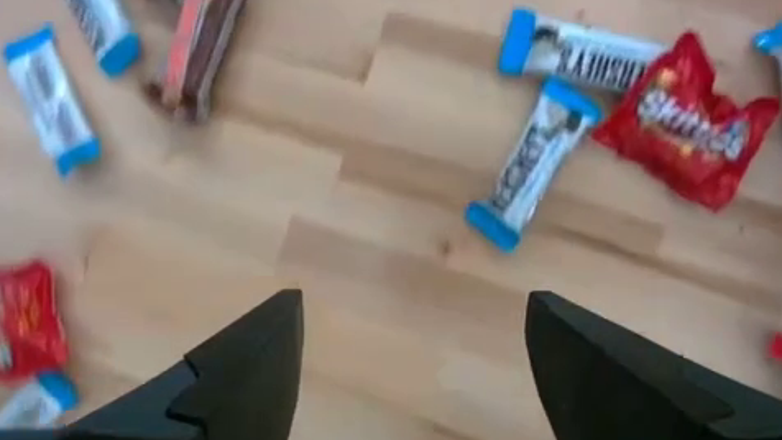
After a 300 millimetres push forward along its pointing axis, is the end effector still shy of the red candy bag at [679, 127]?
A: Yes B: No
-> B
To get the tool pointing straight at the red candy bag at [679, 127], which way do I go and by how much?
A: right 141 millimetres, then up 10 millimetres B: left 141 millimetres, then up 10 millimetres
-> A
